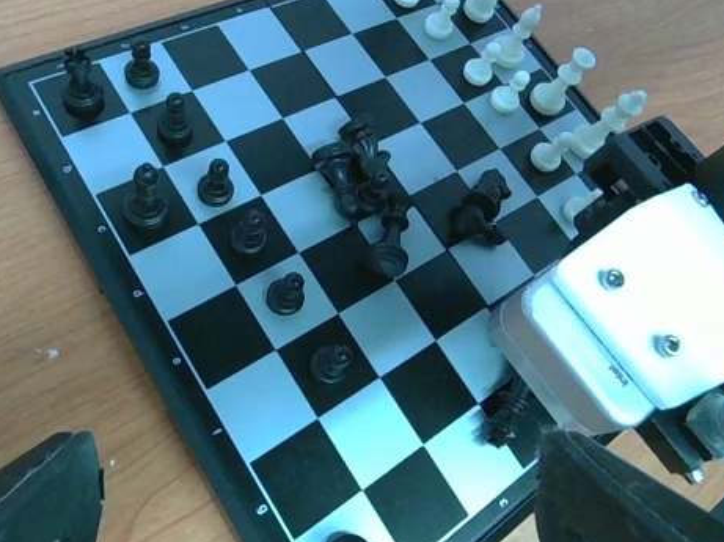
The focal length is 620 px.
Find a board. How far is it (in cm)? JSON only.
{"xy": [380, 457], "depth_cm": 24.0}
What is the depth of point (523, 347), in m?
0.160
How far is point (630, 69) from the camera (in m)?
0.396
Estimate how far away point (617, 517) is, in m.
0.070
